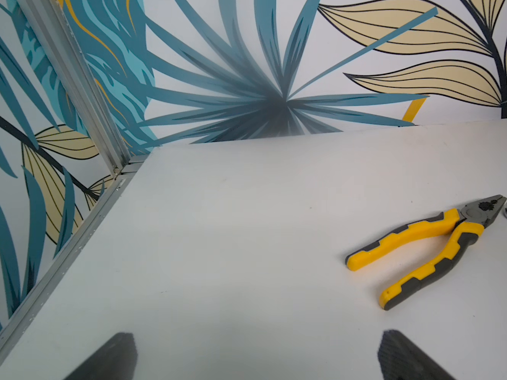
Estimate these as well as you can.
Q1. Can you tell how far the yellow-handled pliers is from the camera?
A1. 23.8 centimeters

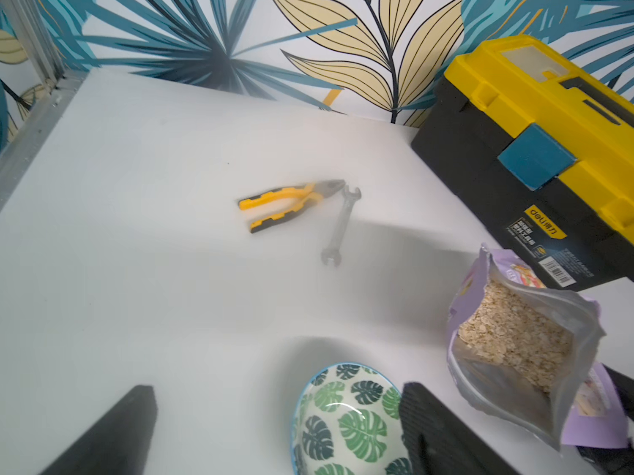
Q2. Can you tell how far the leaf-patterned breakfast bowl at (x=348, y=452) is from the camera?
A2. 28.0 centimeters

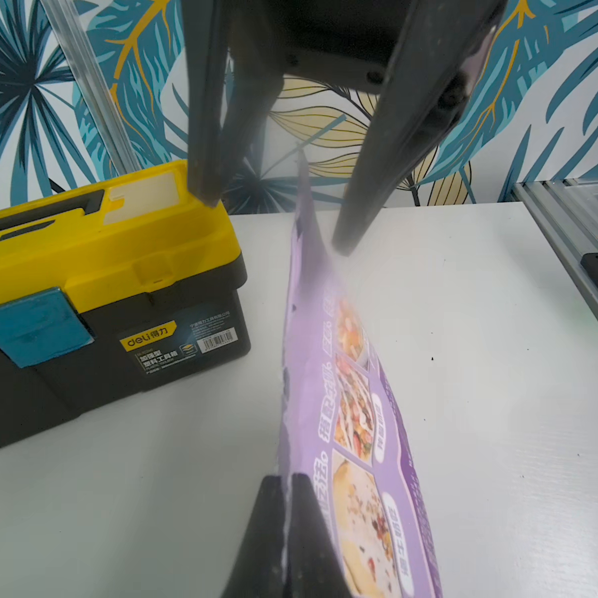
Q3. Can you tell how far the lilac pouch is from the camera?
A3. 14.0 centimeters

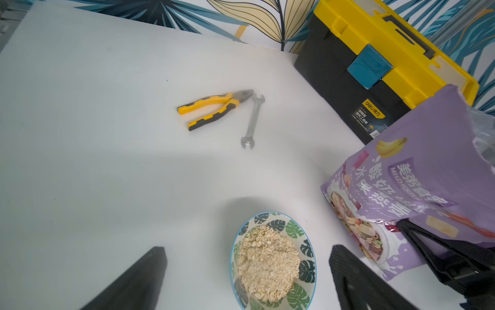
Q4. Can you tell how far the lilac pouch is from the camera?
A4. 17.1 centimeters

